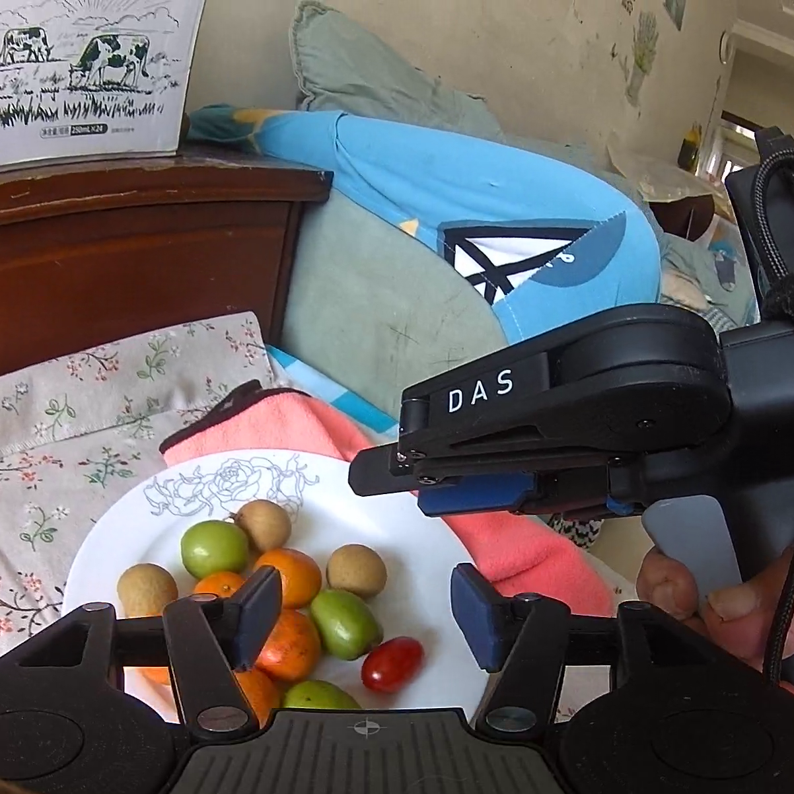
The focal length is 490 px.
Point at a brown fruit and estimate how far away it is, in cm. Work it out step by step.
Pixel: (355, 567)
Endpoints: (328, 561), (386, 579)
Size in the image = √((386 - 328)² + (579 - 561)²) = 61 px
Actual size ≈ 2.9 cm
Depth = focal length · actual size / size in the image = 490 · 2.9 / 61 = 23.3 cm
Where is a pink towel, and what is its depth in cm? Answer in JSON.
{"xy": [516, 553], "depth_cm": 25.8}
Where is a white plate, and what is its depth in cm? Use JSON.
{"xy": [145, 523], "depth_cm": 23.9}
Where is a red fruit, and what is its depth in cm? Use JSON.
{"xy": [392, 666], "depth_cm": 19.3}
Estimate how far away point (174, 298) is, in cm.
37.2
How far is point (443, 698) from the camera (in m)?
0.192
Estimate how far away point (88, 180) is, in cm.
25.0
